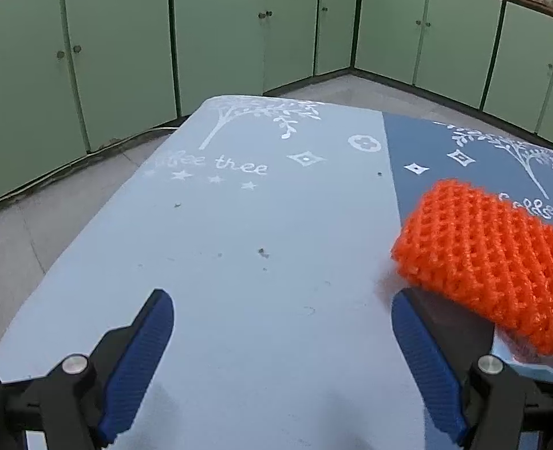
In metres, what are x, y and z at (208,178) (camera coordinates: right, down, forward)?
(-0.056, -0.038, 0.285)

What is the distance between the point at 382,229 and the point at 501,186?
159mm

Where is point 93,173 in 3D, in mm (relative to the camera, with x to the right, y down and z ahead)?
(-717, -191, 1234)

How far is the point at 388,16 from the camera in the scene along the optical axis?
1.857 meters

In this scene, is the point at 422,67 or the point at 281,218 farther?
the point at 422,67

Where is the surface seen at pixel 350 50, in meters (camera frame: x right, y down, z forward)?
(0.497, -1.179, 2.139)

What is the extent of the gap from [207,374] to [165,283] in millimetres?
66

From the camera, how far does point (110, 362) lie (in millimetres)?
75

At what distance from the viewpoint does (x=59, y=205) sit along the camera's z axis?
3.573ft

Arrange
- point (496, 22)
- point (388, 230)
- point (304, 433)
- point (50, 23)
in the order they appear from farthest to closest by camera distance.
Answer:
point (496, 22)
point (50, 23)
point (388, 230)
point (304, 433)

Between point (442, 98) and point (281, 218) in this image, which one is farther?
point (442, 98)

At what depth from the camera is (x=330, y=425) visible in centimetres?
13.9

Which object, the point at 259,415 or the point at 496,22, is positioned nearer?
the point at 259,415

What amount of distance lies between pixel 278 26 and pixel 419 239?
1.732m

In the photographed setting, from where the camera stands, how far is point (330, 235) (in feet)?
0.772

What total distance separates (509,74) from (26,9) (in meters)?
2.255

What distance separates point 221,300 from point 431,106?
2084mm

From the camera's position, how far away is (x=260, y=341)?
17.4 cm

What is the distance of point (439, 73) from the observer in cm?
184.1

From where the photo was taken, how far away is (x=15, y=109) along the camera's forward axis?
90.4 centimetres

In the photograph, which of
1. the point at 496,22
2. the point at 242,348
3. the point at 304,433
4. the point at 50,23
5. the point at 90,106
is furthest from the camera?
the point at 496,22

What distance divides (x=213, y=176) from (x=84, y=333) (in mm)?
165

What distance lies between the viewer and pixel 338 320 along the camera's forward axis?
0.603 feet
